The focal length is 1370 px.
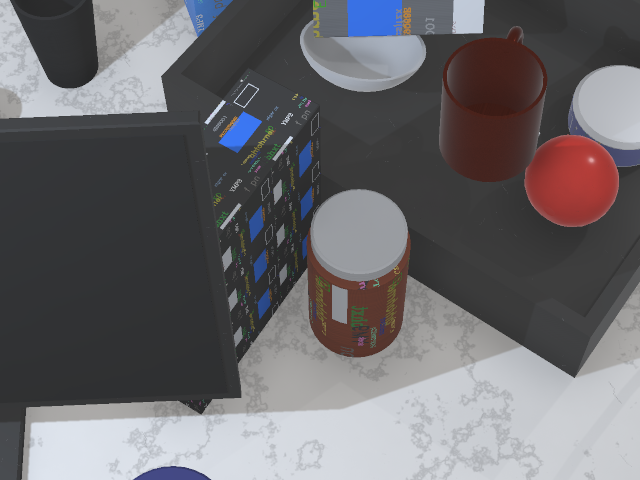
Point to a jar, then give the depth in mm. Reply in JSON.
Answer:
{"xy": [357, 272], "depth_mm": 943}

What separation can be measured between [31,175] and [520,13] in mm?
650

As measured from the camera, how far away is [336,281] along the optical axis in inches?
37.75

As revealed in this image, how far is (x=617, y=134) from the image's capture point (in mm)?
1120

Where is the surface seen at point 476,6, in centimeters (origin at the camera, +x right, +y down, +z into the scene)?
(12.7, -18.9, 110.7)

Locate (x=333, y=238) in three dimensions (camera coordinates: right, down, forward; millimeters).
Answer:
(9, -1, 955)

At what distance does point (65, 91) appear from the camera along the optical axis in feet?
3.906

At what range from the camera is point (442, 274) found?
1062 mm

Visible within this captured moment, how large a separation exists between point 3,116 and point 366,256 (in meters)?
0.400

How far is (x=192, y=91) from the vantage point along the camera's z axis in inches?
43.24

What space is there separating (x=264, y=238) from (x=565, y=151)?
10.24 inches

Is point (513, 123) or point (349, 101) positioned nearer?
point (513, 123)

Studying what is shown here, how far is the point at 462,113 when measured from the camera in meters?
1.017

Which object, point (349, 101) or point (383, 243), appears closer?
point (383, 243)

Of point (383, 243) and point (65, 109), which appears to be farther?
point (65, 109)

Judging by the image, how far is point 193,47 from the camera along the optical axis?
1.119 m

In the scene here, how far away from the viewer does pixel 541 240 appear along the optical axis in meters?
1.112

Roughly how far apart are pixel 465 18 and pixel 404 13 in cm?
5.0

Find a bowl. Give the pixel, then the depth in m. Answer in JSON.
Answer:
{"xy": [363, 59], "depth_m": 1.154}
